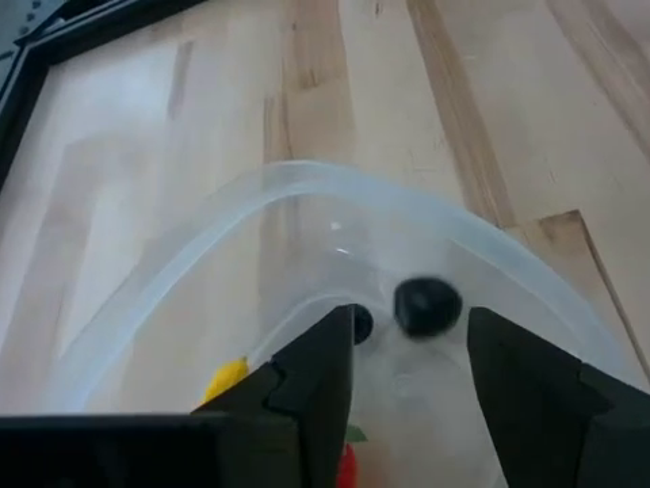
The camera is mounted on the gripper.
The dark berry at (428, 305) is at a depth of 16.0 cm.
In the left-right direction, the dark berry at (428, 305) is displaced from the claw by 1.0 cm to the right.
